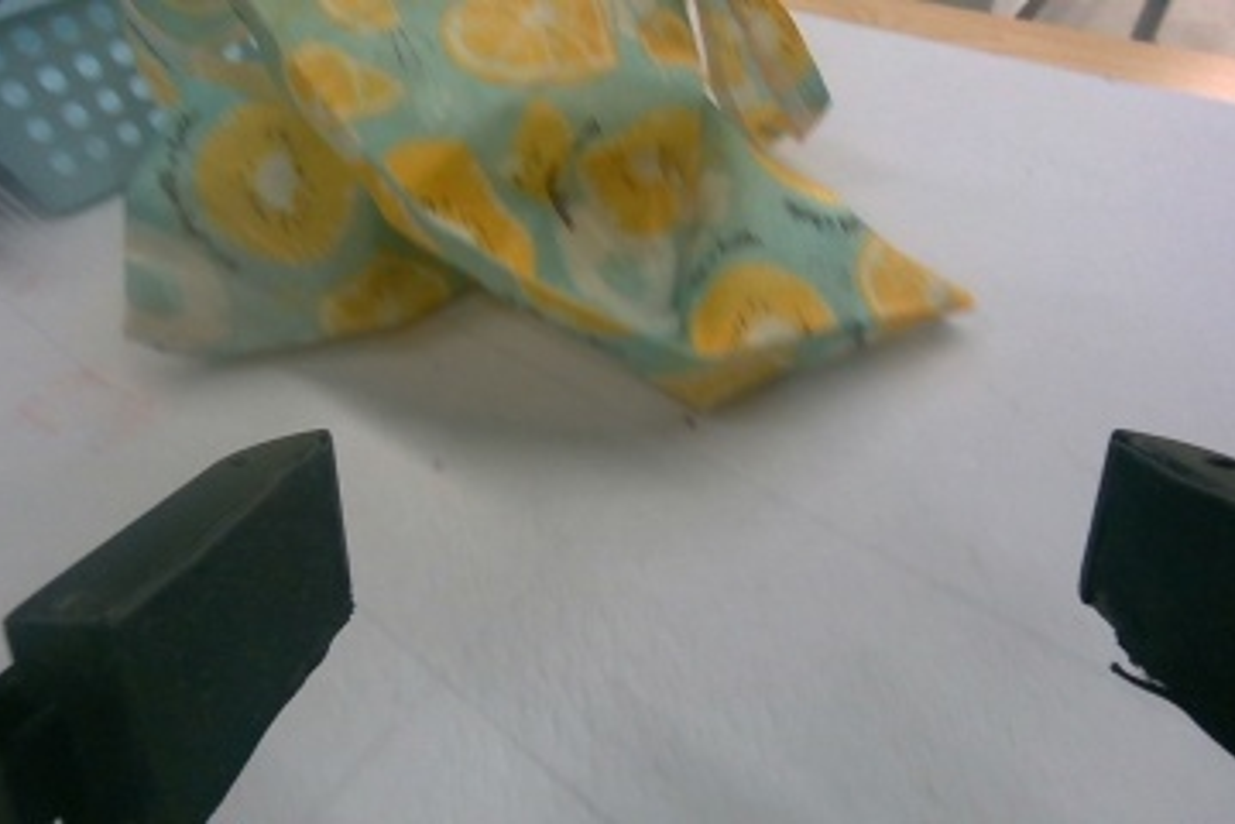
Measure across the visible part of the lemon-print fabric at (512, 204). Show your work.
True size ≈ 21.8 cm
Edges: (128, 204), (842, 204)
Size in pixels = 842 − 128 = 714 px
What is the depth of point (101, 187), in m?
0.338
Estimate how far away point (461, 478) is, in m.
0.219
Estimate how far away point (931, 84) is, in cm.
35.5
